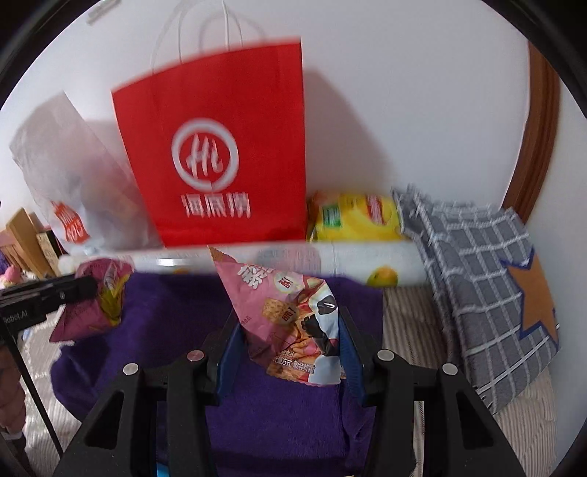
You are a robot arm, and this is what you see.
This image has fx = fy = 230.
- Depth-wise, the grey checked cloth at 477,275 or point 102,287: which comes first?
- point 102,287
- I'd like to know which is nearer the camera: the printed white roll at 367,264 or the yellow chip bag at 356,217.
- the printed white roll
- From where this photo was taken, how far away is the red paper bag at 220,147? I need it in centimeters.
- 21.5 centimetres
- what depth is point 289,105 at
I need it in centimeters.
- 17.7 centimetres
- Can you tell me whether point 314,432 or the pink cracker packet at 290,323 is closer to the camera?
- the pink cracker packet at 290,323
